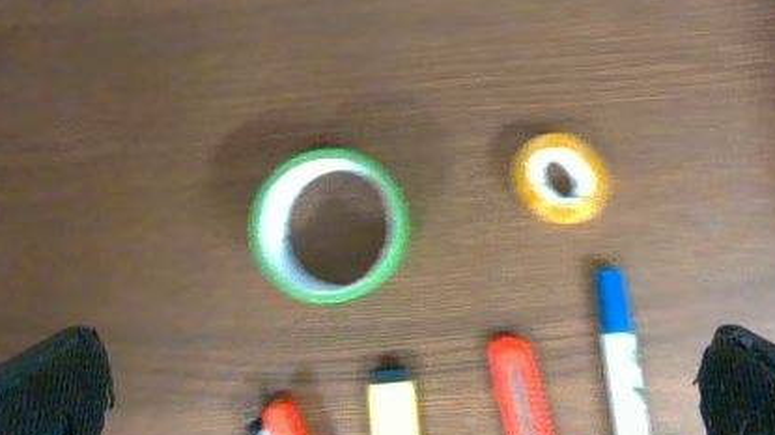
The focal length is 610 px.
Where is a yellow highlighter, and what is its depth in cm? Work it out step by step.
Location: (393, 385)
Endpoints: (369, 424), (418, 419)
Apparent span = √((418 − 369)² + (424 − 419)²) = 49 px
Physical span ≈ 2.9 cm
Depth = focal length × physical span / apparent span = 610 × 2.9 / 49 = 36.1 cm
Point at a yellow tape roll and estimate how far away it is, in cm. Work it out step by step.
Location: (553, 152)
Endpoints: (526, 144), (596, 214)
Apparent span = √((596 − 526)² + (214 − 144)²) = 99 px
Physical span ≈ 6.1 cm
Depth = focal length × physical span / apparent span = 610 × 6.1 / 99 = 37.6 cm
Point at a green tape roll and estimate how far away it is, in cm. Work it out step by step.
Location: (325, 161)
Endpoints: (249, 226), (408, 226)
Apparent span = 408 − 249 = 159 px
Physical span ≈ 9.3 cm
Depth = focal length × physical span / apparent span = 610 × 9.3 / 159 = 35.7 cm
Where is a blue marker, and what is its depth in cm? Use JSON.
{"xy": [620, 346], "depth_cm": 36.2}
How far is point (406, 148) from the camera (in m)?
0.409
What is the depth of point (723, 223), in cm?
38.4
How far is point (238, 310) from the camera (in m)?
0.398
